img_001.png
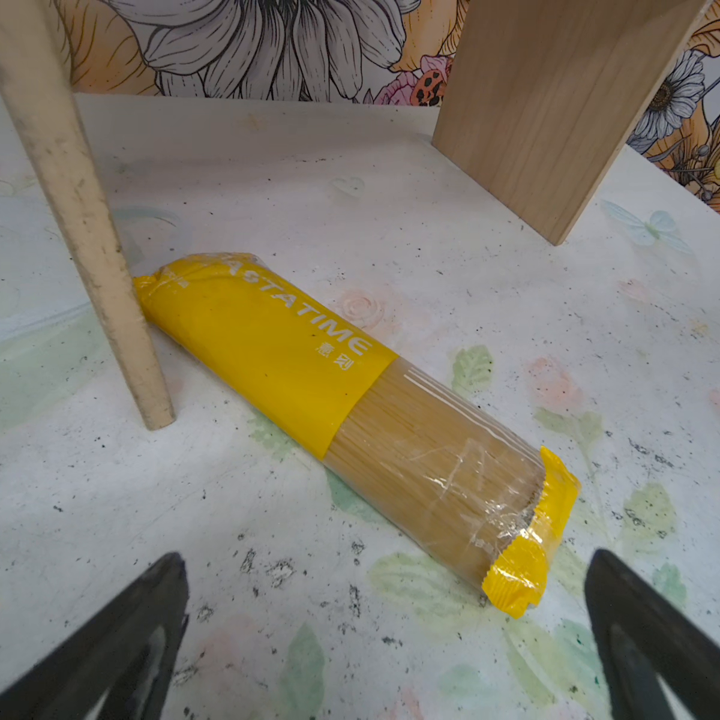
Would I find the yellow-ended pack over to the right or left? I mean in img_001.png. Right
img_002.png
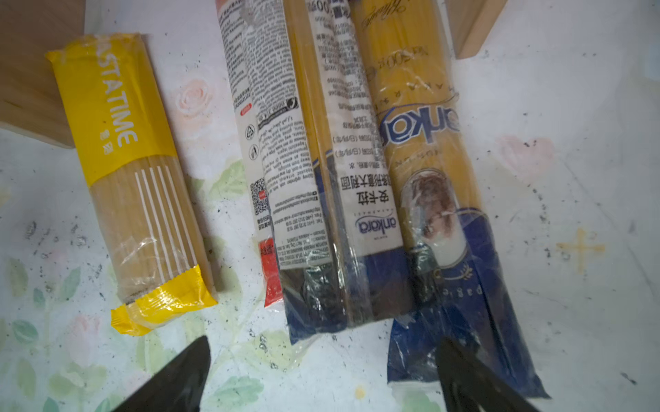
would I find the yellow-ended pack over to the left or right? Left
